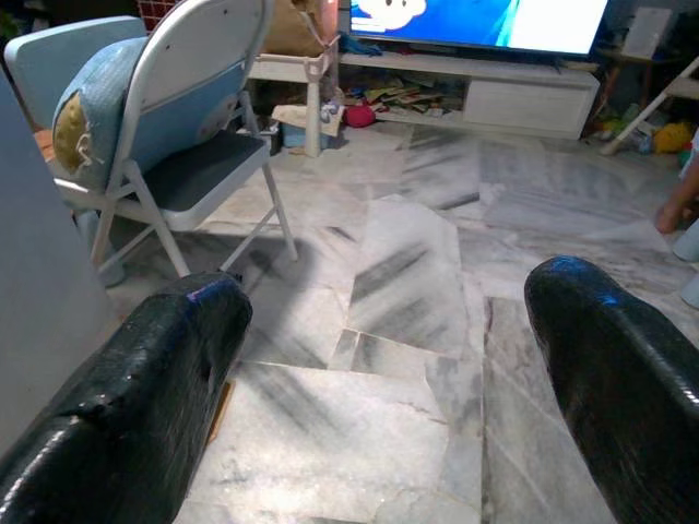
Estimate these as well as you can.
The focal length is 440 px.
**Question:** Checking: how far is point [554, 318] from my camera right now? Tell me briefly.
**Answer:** Depth: 0.087 m.

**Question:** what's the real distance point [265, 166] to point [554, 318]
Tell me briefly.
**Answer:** It's about 1.127 m.

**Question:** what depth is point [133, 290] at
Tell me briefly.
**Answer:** 1.184 m.

